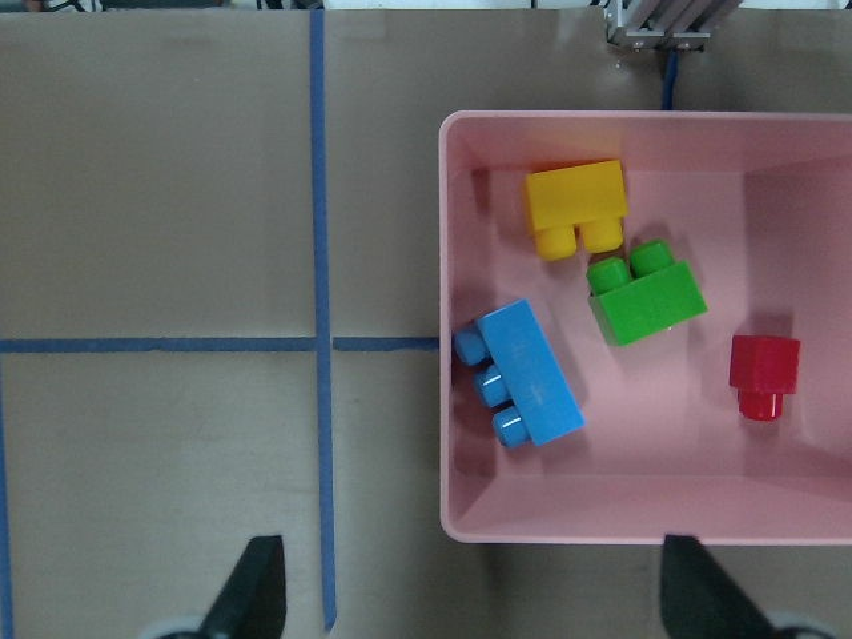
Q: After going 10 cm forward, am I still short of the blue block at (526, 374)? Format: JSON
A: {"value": true}
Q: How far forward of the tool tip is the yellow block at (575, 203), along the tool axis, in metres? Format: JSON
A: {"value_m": 0.260}
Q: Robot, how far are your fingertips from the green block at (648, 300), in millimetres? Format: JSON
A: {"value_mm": 289}
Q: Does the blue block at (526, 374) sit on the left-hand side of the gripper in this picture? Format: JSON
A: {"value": false}
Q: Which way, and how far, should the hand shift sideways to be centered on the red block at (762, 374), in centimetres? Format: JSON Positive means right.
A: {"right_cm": 20.7}
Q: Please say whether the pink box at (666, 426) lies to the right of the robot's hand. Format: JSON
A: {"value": true}
